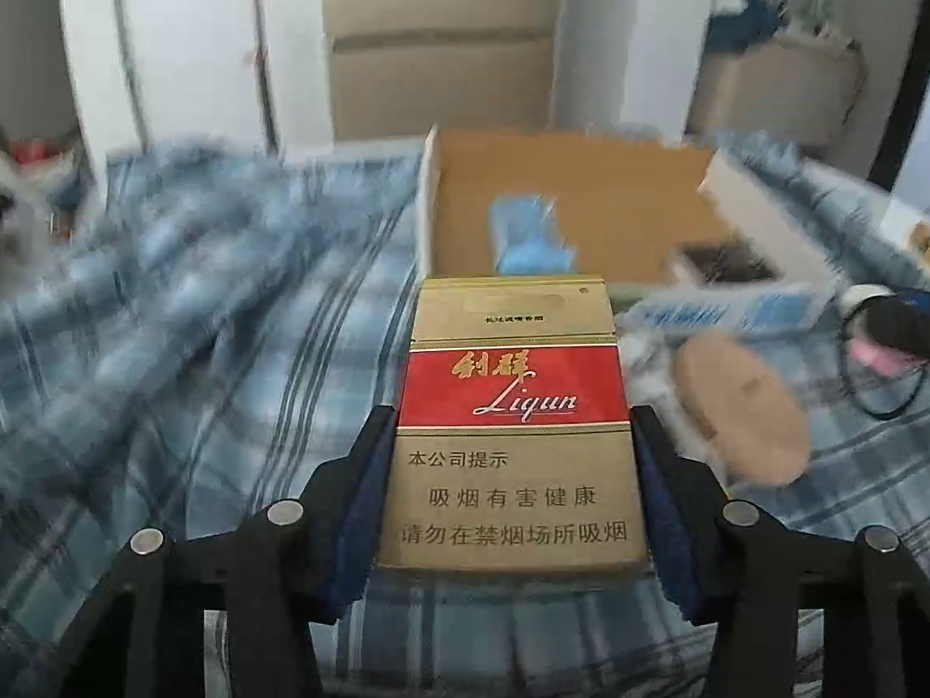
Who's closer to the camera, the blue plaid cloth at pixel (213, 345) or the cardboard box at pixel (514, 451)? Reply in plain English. In this photo, of the blue plaid cloth at pixel (213, 345) and the cardboard box at pixel (514, 451), the one closer to the camera is the cardboard box.
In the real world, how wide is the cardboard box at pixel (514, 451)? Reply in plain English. Edge to edge, the cardboard box at pixel (514, 451) spans 2.1 inches.
